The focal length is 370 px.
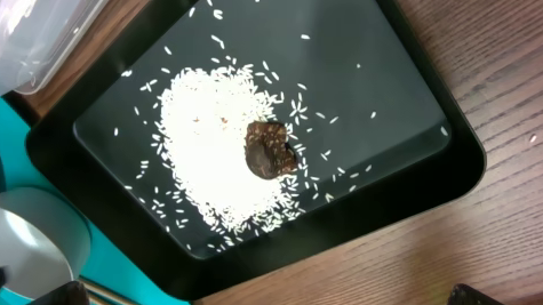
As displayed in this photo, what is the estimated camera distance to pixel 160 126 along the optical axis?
0.283 meters

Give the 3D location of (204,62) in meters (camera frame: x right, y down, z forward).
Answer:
(-0.045, -0.060, 0.251)

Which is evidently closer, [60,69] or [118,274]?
[60,69]

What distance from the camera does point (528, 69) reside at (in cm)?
21.0

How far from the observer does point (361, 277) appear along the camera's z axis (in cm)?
31.3

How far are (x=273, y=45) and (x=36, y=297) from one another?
0.346m

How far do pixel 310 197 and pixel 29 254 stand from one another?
1.013 ft

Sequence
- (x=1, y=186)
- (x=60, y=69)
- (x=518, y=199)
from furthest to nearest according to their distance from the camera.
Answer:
(x=1, y=186)
(x=60, y=69)
(x=518, y=199)

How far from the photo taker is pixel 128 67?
0.266 m

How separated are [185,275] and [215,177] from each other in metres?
0.105

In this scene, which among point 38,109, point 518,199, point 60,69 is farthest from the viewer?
point 38,109

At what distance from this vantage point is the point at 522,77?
0.699 feet

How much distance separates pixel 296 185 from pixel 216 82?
0.095 m

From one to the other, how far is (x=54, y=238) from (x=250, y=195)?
0.176 meters

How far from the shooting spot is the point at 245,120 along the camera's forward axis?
0.866 ft

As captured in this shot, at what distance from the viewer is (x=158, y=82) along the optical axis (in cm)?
26.7

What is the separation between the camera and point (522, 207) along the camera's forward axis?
0.819 feet

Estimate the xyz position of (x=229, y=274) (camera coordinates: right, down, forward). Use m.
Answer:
(-0.036, 0.105, 0.312)

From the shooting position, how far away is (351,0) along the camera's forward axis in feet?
0.699

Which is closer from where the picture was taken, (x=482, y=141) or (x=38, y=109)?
(x=482, y=141)

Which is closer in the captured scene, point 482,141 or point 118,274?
point 482,141

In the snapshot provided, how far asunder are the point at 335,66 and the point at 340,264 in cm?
16.9

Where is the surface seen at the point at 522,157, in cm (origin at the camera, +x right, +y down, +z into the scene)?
(15.8, 0.3, 23.4)
